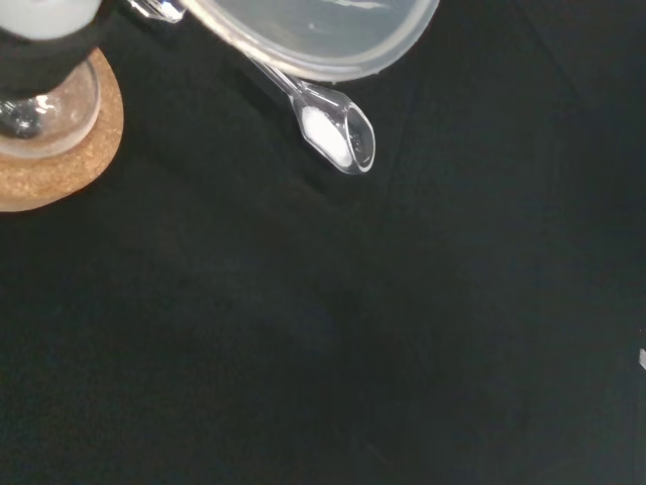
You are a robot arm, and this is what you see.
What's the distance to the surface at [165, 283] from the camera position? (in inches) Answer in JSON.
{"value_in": 11.4}
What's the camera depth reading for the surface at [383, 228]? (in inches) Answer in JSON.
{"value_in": 16.1}
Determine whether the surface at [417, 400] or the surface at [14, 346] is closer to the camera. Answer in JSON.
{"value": "surface at [14, 346]"}
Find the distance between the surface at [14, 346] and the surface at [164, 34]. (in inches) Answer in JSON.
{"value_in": 6.4}
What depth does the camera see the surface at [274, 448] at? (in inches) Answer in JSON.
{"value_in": 12.7}
